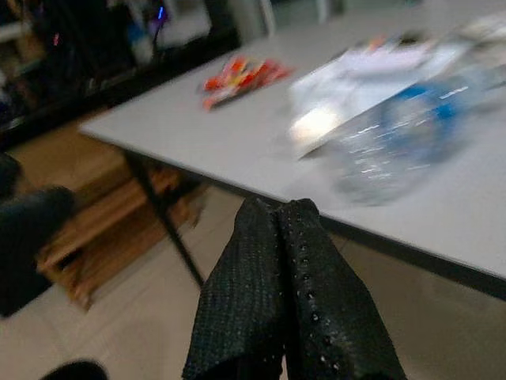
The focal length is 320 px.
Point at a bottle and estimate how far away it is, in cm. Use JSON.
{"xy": [382, 152], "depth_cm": 21.3}
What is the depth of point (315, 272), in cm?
6.3
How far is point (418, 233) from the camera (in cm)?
19.2
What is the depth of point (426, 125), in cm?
22.3
